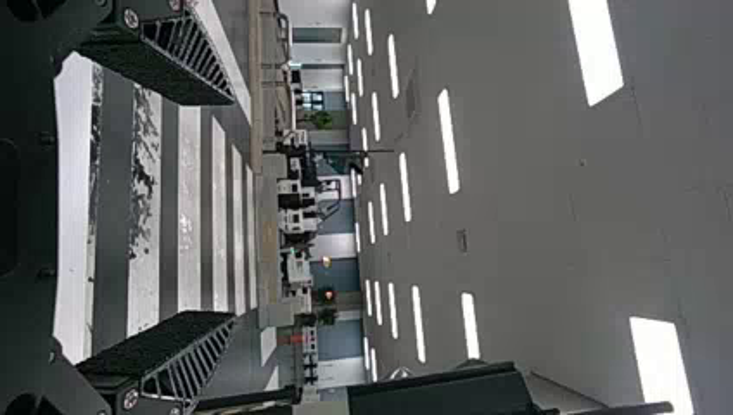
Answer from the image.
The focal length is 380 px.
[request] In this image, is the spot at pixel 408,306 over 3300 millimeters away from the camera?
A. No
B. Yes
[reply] B
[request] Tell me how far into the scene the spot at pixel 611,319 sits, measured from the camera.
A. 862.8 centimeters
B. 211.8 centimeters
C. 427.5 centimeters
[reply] B
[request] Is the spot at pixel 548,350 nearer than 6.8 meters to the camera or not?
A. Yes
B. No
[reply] A
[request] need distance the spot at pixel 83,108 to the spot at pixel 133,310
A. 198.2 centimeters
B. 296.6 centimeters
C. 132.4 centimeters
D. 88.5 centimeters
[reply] A
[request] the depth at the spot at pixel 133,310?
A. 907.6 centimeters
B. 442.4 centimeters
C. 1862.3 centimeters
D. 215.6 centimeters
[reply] D
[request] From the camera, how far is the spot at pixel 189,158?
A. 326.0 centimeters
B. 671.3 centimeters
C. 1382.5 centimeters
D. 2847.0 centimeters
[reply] A
